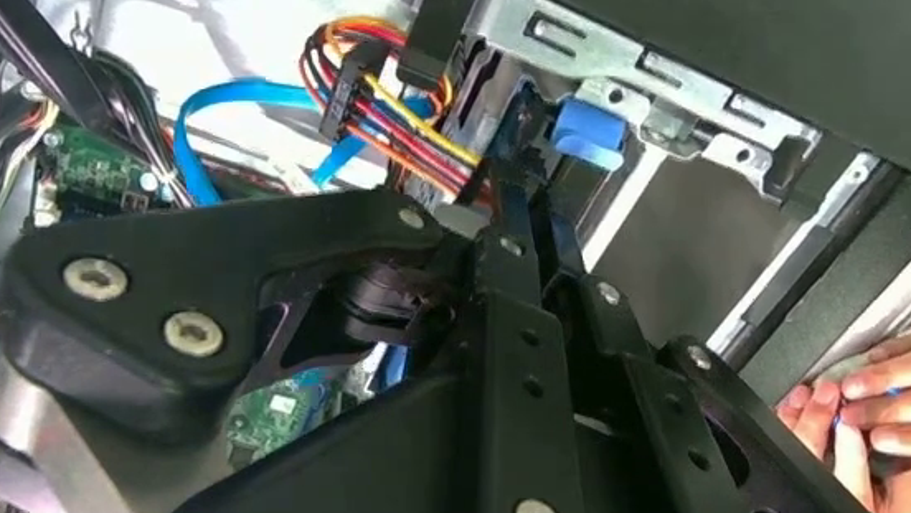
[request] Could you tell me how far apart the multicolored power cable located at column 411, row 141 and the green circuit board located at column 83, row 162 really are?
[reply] 21.2cm
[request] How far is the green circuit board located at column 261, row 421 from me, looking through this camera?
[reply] 39.0cm
